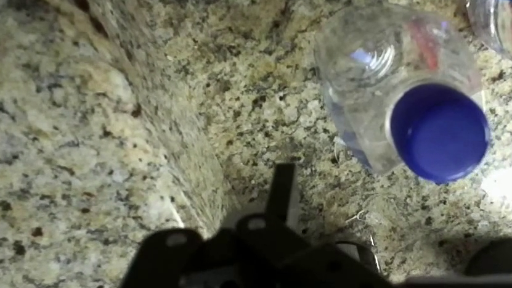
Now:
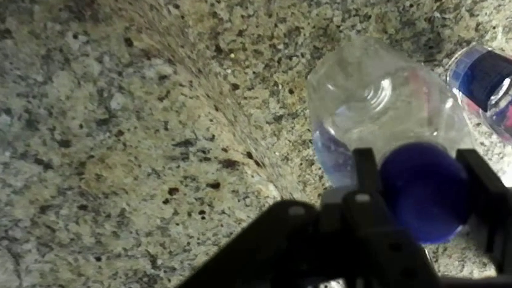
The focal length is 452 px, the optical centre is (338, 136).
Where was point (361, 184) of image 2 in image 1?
on the gripper
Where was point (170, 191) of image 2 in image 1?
out of view
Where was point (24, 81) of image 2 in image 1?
out of view
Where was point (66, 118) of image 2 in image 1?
out of view
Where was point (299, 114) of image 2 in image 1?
out of view
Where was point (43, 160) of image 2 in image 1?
out of view
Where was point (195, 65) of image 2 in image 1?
out of view
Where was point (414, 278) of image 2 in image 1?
on the gripper
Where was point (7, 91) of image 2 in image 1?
out of view
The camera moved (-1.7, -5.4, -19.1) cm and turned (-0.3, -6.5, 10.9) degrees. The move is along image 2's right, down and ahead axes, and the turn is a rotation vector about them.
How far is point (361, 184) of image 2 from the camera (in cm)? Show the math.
Match in image 1: it moves with the camera, so can't triangulate
Estimated depth ~ 14.0 cm
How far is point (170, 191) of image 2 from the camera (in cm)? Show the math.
Match in image 1: out of view, so can't triangulate
Estimated depth ~ 38.3 cm
